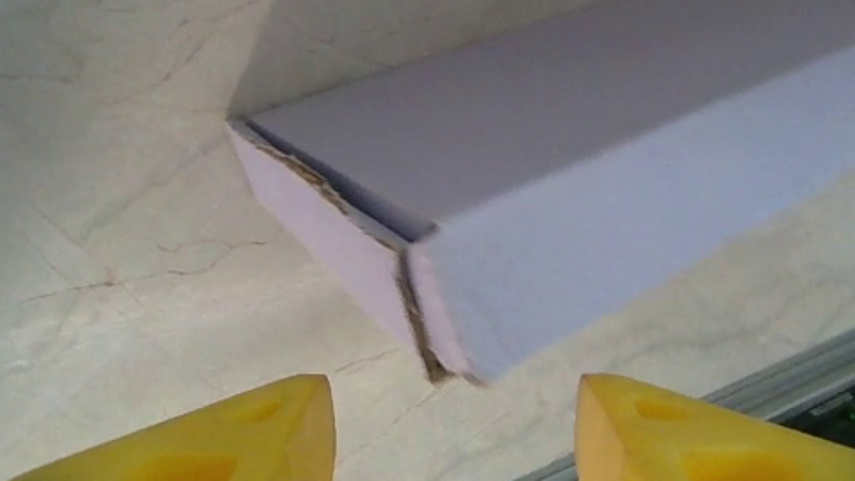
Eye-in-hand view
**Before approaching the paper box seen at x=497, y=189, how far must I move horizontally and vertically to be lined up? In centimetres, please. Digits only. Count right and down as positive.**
[+0.9, -0.6]

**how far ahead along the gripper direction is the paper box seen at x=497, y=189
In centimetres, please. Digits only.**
5.0

